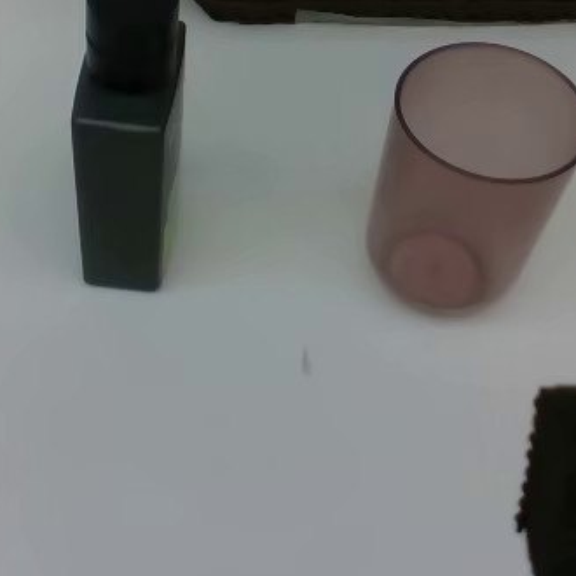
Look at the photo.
To hide the pink-brown cup, which half of the photo should you cover, the left or right? Right.
Which side of the photo is the pink-brown cup on, right or left? Right.
